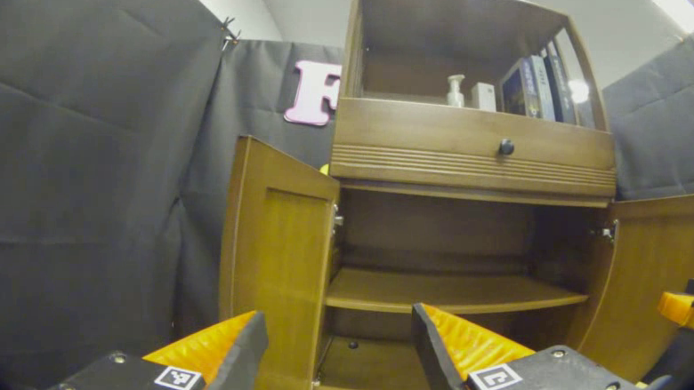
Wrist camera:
Depth ordering question: the spot at column 292, row 108 in front of the spot at column 546, row 137 relative to the camera? Answer yes or no. Answer: No.
What's the range from the camera to the spot at column 157, row 83? Tell me briefly. Answer: Its depth is about 73.6 centimeters.
Distance of the spot at column 482, row 236 from the lens? Tell me briefly. Answer: Maybe 76.0 centimeters.
Range to the spot at column 493, row 115? Tell me briefly. Answer: Approximately 43.9 centimeters.
The spot at column 399, row 233 is how far from the camera? Tell me briefly. Answer: 77.0 centimeters or so.
Give me the range from the camera to the spot at column 273, row 66. Tell me briefly. Answer: 109.4 centimeters.
